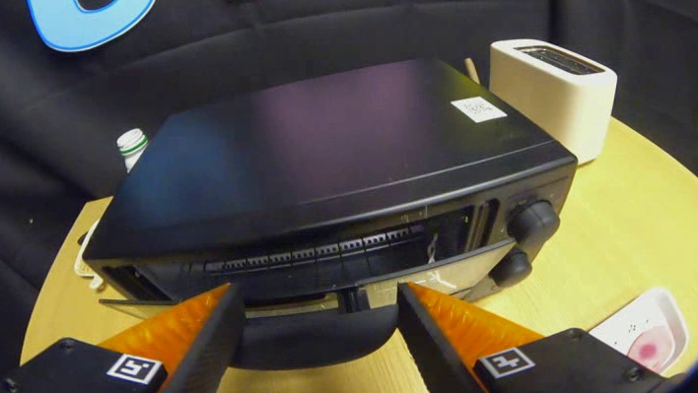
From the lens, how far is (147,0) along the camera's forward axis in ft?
1.326

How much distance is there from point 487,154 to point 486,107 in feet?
0.217

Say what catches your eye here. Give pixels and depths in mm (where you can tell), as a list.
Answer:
- white pop-up toaster (555,93): 354 mm
- black toaster oven (333,157): 203 mm
- white cap (131,145): 305 mm
- white tray (644,339)

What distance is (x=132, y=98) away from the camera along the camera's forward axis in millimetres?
518

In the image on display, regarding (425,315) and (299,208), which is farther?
(299,208)

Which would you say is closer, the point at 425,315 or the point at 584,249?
the point at 425,315

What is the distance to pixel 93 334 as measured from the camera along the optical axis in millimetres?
296

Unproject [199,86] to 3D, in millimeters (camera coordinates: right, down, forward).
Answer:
(-297, -247, 558)

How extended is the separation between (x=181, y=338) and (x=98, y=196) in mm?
753

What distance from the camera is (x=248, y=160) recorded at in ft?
0.701

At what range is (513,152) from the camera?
0.595 feet

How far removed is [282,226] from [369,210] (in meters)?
0.045

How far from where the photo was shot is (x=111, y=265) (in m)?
0.161

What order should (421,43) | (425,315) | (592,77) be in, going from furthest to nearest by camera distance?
(421,43) → (592,77) → (425,315)

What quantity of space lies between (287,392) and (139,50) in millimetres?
670

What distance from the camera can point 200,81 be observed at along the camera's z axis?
1.815 ft

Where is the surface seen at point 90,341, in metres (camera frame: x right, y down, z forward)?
(-0.337, 0.245, 0.287)

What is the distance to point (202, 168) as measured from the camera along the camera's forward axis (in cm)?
21.3
